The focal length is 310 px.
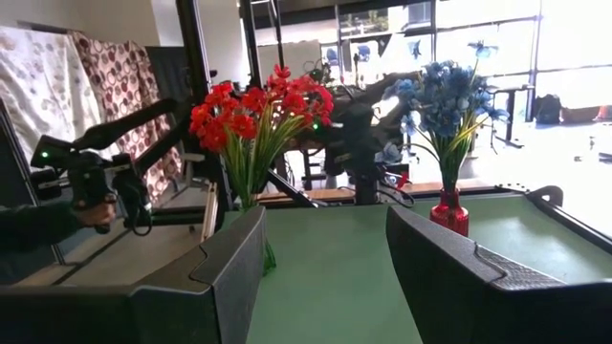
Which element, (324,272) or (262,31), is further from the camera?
(262,31)

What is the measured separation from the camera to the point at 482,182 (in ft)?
2.684

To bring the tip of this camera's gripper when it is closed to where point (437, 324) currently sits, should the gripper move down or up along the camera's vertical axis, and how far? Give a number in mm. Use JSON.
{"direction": "down", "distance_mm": 19}

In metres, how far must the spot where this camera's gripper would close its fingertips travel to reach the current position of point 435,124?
0.363

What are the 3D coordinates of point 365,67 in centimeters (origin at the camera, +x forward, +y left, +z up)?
(468.7, -92.9, 153.7)

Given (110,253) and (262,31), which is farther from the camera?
(262,31)

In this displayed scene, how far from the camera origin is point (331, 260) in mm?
569

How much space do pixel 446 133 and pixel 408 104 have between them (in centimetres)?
6.6

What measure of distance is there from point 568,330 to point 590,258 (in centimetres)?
62.9

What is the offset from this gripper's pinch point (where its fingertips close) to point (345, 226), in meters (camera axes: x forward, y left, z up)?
(0.582, -0.081, -0.112)

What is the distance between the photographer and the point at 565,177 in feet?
9.227

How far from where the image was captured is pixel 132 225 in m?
0.825

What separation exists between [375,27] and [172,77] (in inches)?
117.06

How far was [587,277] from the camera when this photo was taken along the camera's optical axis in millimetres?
450

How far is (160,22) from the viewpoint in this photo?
3.984 meters

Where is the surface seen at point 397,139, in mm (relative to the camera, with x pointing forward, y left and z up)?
(609, -183, 58)

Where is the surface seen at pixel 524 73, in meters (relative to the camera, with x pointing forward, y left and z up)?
(4.256, -3.061, 1.329)

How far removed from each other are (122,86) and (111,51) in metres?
0.354

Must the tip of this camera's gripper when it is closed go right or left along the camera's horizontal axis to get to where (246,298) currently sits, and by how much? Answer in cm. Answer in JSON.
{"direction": "left", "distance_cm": 2.6}

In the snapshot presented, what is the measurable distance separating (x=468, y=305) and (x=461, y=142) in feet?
1.371

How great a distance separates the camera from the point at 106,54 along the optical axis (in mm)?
3042

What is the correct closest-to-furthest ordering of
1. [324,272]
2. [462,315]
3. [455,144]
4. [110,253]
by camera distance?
[462,315] → [455,144] → [324,272] → [110,253]

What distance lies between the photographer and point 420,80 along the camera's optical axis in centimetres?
43.0

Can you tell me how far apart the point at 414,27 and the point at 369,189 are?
4.588 meters

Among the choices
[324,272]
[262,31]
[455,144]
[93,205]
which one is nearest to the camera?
[455,144]

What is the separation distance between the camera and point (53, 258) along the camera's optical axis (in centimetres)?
239.3

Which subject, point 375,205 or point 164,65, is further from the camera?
point 164,65
